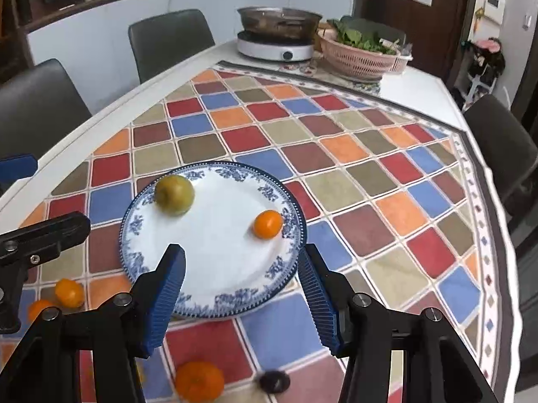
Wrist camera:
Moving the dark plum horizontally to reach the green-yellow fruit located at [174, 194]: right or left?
left
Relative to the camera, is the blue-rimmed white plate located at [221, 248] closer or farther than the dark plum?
farther
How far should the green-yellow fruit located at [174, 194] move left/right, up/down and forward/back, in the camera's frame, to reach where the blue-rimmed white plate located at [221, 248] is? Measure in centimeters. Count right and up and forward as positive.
(5.4, -6.0, -0.9)
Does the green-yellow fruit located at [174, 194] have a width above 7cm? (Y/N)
N
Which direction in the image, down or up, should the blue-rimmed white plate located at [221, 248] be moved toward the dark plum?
down
